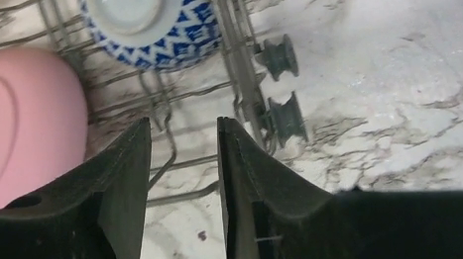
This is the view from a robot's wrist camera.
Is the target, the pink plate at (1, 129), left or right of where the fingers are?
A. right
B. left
B. left

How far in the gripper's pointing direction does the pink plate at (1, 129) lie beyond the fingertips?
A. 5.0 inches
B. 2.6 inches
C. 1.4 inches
B. 2.6 inches

